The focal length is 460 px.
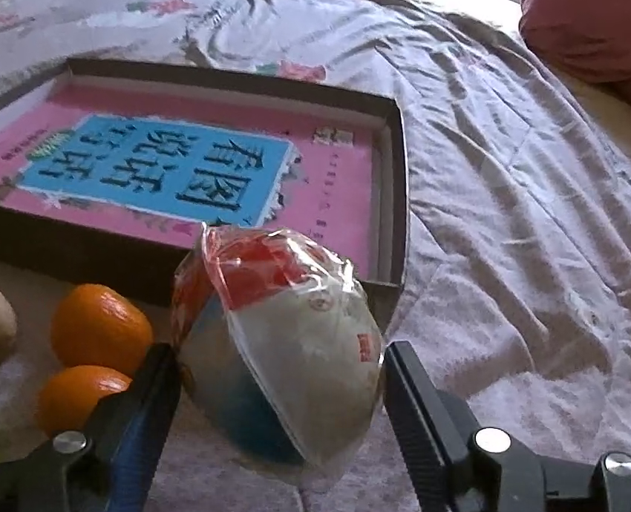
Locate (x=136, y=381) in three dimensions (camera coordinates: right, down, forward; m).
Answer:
(-0.039, 0.028, 0.092)

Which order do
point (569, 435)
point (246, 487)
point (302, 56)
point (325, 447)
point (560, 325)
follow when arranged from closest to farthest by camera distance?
point (325, 447)
point (246, 487)
point (569, 435)
point (560, 325)
point (302, 56)

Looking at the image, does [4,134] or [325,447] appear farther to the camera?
[4,134]

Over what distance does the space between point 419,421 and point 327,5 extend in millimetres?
735

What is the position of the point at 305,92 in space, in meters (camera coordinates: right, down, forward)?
(-0.007, -0.133, 0.354)

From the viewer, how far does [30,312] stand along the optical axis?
17.5 cm

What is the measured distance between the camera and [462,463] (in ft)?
0.238

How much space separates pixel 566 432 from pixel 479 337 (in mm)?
62

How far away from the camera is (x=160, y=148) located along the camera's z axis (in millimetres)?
292

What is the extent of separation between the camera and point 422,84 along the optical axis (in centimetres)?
46.6

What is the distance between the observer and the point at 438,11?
75.2 centimetres

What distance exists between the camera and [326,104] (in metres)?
0.357

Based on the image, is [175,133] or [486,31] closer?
[175,133]

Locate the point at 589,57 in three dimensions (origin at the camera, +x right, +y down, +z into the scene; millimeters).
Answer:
(484, -336, 636)

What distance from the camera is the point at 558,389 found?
0.188 meters

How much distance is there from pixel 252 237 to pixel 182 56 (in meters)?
0.417

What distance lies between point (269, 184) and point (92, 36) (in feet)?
1.240

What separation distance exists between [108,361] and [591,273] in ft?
0.880

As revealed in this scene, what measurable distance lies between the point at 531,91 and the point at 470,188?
30.1cm

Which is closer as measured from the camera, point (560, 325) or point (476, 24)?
point (560, 325)

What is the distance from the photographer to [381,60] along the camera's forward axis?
502mm

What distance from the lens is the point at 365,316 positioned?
0.353 feet

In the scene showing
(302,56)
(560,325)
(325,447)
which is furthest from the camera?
(302,56)
